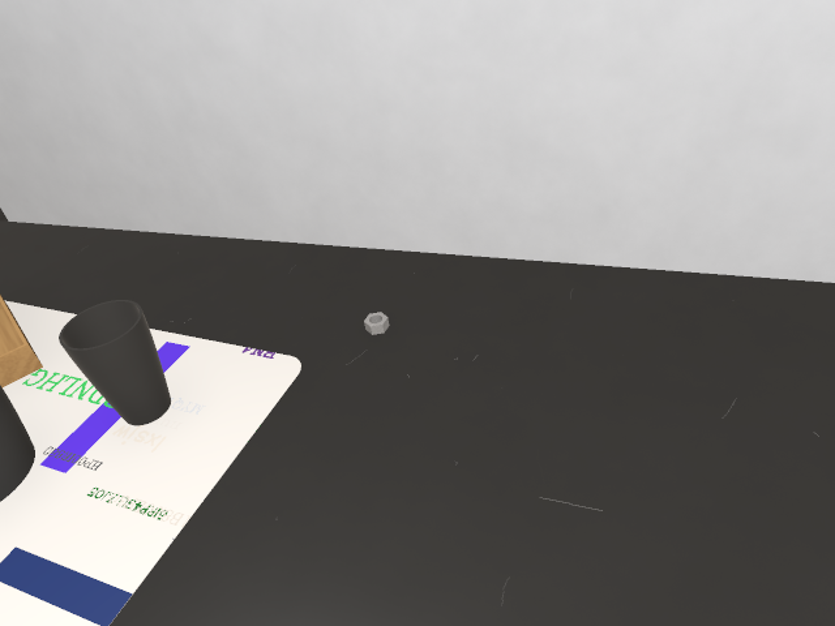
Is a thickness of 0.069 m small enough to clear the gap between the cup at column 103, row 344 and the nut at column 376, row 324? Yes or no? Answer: yes
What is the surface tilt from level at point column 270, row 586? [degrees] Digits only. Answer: 0
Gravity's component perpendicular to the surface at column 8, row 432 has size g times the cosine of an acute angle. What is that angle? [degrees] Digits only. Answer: 85
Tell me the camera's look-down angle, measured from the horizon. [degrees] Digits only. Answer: 37
